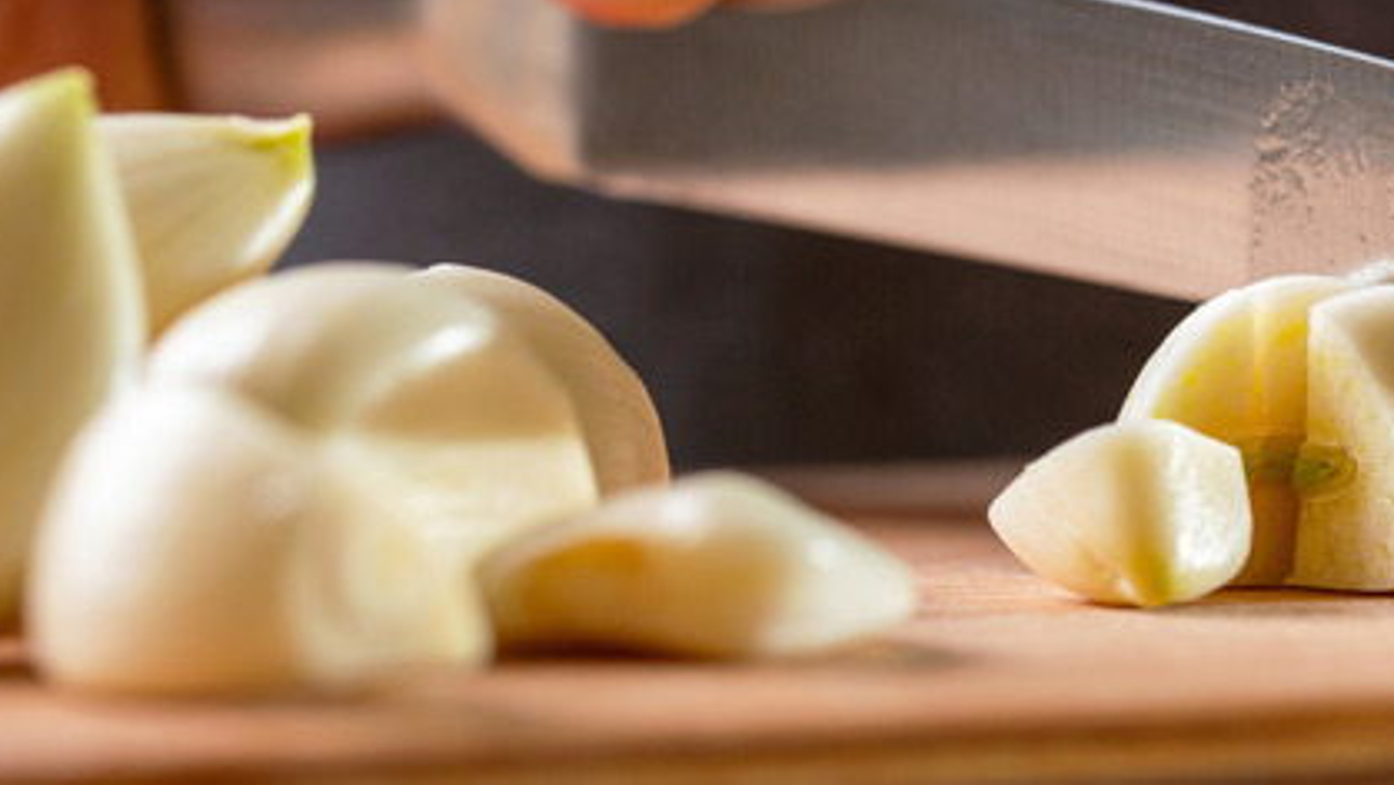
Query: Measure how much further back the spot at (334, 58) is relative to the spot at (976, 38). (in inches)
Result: 2.3 in
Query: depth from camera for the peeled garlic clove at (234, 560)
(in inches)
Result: 8.3 in
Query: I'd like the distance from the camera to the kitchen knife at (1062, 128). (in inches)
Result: 12.6 in
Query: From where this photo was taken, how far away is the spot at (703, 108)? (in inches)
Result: 13.9 in
